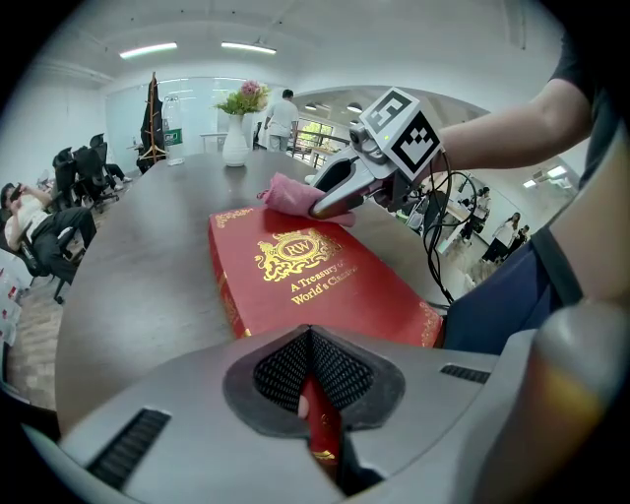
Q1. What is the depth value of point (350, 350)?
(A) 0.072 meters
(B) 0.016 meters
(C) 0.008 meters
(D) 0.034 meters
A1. (A)

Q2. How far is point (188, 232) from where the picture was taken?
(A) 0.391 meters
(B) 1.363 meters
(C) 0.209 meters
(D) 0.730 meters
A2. (C)

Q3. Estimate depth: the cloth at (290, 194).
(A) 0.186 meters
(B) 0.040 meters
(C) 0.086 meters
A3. (A)

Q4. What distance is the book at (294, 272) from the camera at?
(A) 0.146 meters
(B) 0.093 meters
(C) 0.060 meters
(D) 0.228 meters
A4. (A)

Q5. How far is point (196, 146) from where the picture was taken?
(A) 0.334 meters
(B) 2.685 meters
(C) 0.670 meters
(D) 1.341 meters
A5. (B)

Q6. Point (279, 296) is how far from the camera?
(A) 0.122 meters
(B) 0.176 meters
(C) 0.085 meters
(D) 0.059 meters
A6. (A)

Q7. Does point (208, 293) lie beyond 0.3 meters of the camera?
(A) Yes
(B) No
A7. (B)

